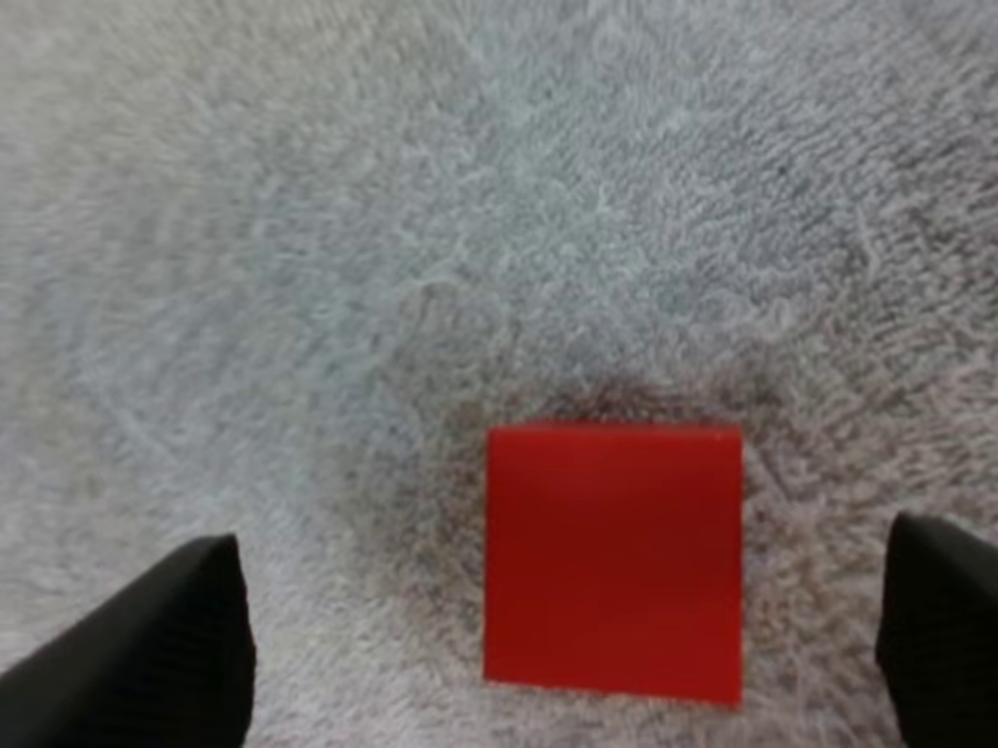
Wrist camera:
Q: In the real world, how wide is the red cube at <615, 521>? Tell me briefly.
A: Looks like 3.5 cm.
Q: Camera distance of the red cube at <615, 521>? Answer in a sentence.
A: Its depth is about 13.3 cm.
